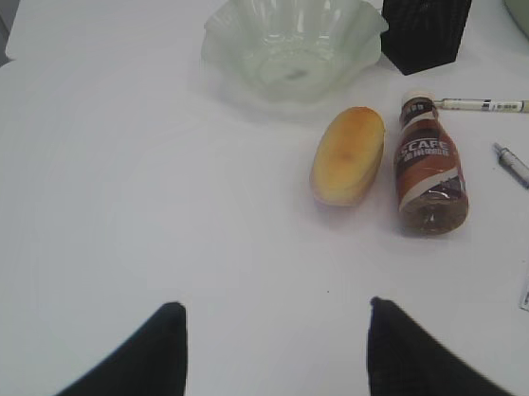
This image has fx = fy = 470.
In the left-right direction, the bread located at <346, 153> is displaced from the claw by 6.4 cm right.
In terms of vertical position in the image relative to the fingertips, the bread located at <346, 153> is further up.
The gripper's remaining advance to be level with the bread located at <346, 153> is 29.6 cm.
